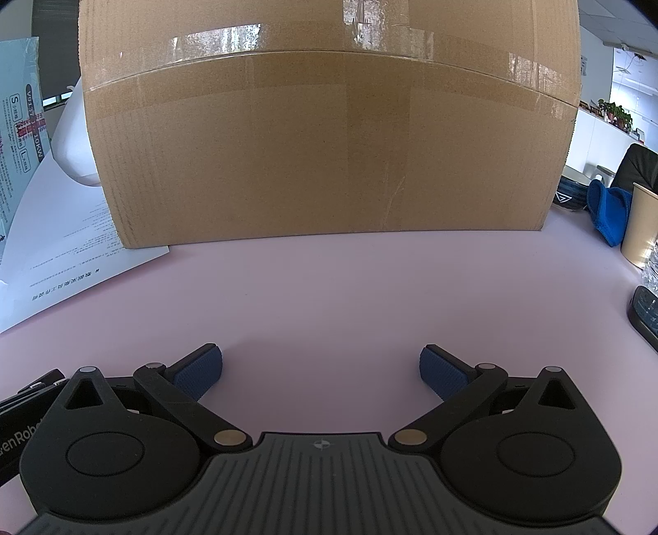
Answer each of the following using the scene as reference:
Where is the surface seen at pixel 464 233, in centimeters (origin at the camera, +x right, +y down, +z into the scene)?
(12.7, -3.6, 24.9)

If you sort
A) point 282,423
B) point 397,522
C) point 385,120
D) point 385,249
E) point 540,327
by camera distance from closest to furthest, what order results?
point 397,522 → point 282,423 → point 540,327 → point 385,120 → point 385,249

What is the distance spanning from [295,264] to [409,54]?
0.17 metres

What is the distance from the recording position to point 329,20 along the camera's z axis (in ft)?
0.46

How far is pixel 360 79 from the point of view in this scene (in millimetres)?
168

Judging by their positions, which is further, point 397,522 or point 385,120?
point 385,120

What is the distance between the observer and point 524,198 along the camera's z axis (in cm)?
23.5

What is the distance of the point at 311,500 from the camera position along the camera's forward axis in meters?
0.04

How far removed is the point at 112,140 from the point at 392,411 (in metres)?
0.24

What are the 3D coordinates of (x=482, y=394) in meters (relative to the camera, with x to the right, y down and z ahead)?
(0.043, 0.032, 0.069)

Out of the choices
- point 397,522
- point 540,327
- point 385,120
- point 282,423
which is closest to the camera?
point 397,522

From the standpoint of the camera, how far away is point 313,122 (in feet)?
0.60

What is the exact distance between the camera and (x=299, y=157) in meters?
0.20

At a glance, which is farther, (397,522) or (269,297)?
(269,297)

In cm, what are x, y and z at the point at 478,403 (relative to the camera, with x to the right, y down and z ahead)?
(4.0, 3.2, 6.6)

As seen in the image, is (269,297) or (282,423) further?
(269,297)

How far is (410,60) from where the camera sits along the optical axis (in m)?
0.16

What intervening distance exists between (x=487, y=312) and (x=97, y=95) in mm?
298

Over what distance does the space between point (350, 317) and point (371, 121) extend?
0.424 ft

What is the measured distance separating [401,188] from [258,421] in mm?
187

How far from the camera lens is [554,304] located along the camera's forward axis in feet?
0.58

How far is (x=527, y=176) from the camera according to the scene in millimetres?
220

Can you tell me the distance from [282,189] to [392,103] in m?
0.10
